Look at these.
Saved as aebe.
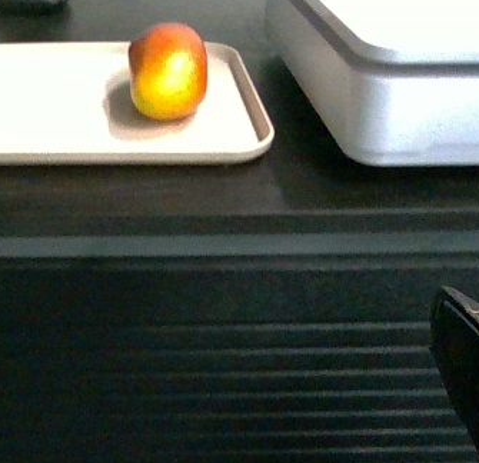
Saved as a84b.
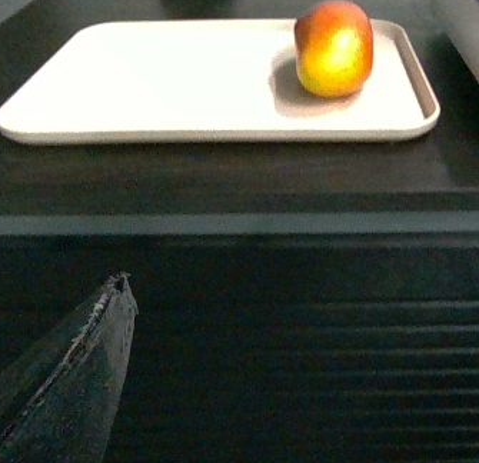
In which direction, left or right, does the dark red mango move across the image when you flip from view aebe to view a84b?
right

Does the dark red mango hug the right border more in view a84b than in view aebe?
yes

